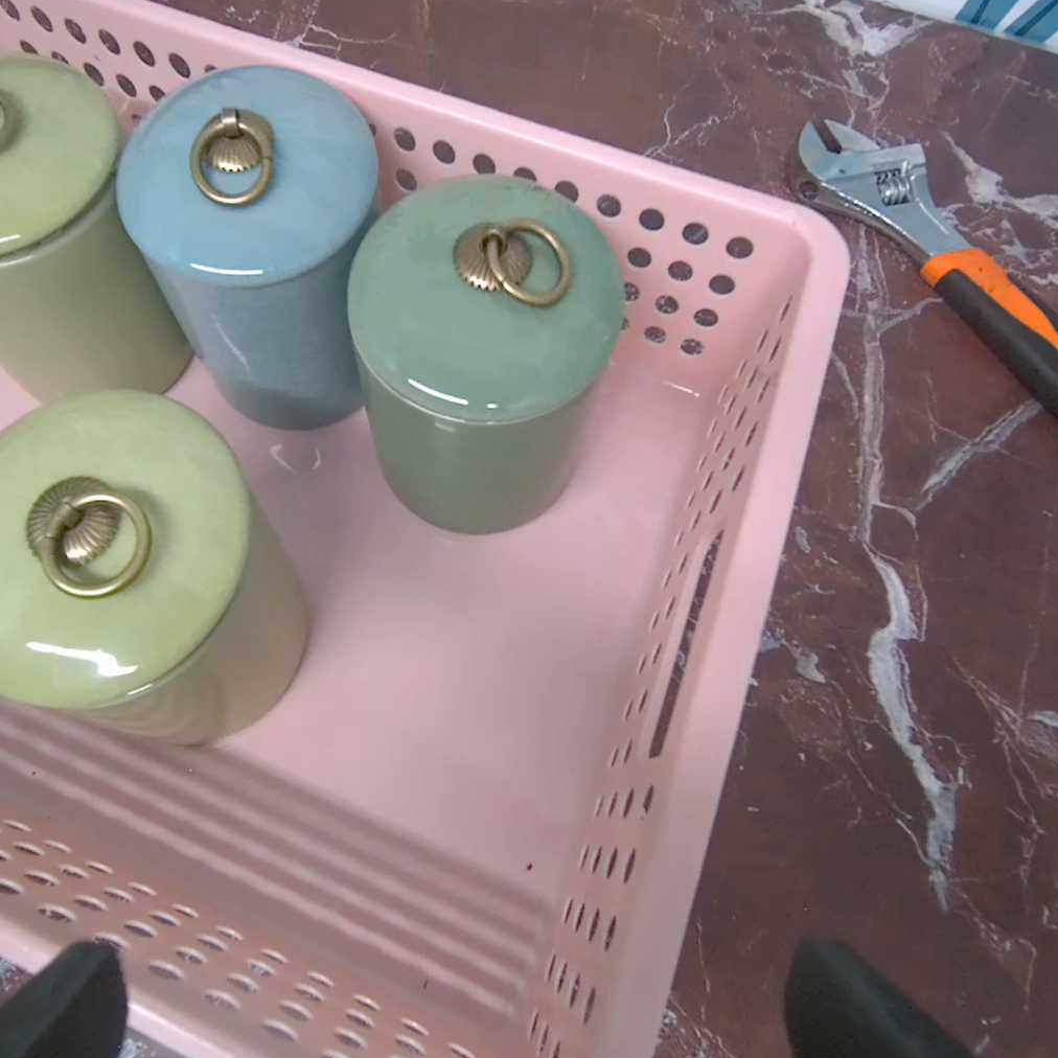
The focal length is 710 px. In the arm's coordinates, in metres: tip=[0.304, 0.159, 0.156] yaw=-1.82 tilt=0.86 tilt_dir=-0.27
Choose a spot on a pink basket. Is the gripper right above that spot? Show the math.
Pink basket: pixel (388, 895)
Where the gripper would land: (442, 927)
Gap right in the image ~ -0.018 m
Gap up in the image ~ 0.009 m
Image right, in the arm's axes = (cos(yaw), sin(yaw)) = (cos(-1.82), sin(-1.82)) = (-0.247, -0.969)
Image up, in the arm's axes = (-sin(yaw), cos(yaw)) = (0.969, -0.247)
Move = gap right * image right + gap up * image up = -0.018 * (-0.247, -0.969) + 0.009 * (0.969, -0.247) = (0.013, 0.015) m
New position = tip + move = (0.304, 0.159) + (0.013, 0.015) = (0.317, 0.174) m
Length of the move = sqrt(0.013**2 + 0.015**2) = 0.01985 m
Lined up (within 0.02 m)? 0.01985 < 0.02, so yes
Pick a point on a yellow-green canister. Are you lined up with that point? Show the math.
Yellow-green canister: pixel (116, 603)
Where the gripper would land: (442, 927)
Gap right in the image ~ -0.077 m
Gap up in the image ~ 0.066 m
Image right, in the arm's axes = (cos(yaw), sin(yaw)) = (cos(-1.82), sin(-1.82)) = (-0.247, -0.969)
Image up, in the arm's axes = (-sin(yaw), cos(yaw)) = (0.969, -0.247)
Move = gap right * image right + gap up * image up = -0.077 * (-0.247, -0.969) + 0.066 * (0.969, -0.247) = (0.083, 0.058) m
New position = tip + move = (0.304, 0.159) + (0.083, 0.058) = (0.387, 0.217) m
Length of the move = sqrt(0.083**2 + 0.058**2) = 0.101 m
Lined up (within 0.02 m)? 0.101 >= 0.02, so no
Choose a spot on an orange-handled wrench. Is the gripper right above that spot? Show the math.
Orange-handled wrench: pixel (861, 181)
Where the gripper would land: (442, 927)
Gap right in the image ~ 0.183 m
Gap up in the image ~ 0.284 m
Image right, in the arm's axes = (cos(yaw), sin(yaw)) = (cos(-1.82), sin(-1.82)) = (-0.247, -0.969)
Image up, in the arm's axes = (-sin(yaw), cos(yaw)) = (0.969, -0.247)
Move = gap right * image right + gap up * image up = 0.183 * (-0.247, -0.969) + 0.284 * (0.969, -0.247) = (0.230, -0.247) m
New position = tip + move = (0.304, 0.159) + (0.230, -0.247) = (0.534, -0.088) m
Length of the move = sqrt(0.230**2 + (-0.247)**2) = 0.338 m
Lined up (within 0.02 m)? 0.338 >= 0.02, so no
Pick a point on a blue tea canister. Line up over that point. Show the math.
Blue tea canister: pixel (249, 163)
Where the gripper would land: (442, 927)
Gap right in the image ~ -0.060 m
Gap up in the image ~ 0.190 m
Image right, in the arm's axes = (cos(yaw), sin(yaw)) = (cos(-1.82), sin(-1.82)) = (-0.247, -0.969)
Image up, in the arm's axes = (-sin(yaw), cos(yaw)) = (0.969, -0.247)
Move = gap right * image right + gap up * image up = -0.060 * (-0.247, -0.969) + 0.190 * (0.969, -0.247) = (0.199, 0.011) m
New position = tip + move = (0.304, 0.159) + (0.199, 0.011) = (0.503, 0.170) m
Length of the move = sqrt(0.199**2 + 0.011**2) = 0.199 m
Already lined up (within 0.02 m)? 0.199 >= 0.02, so no
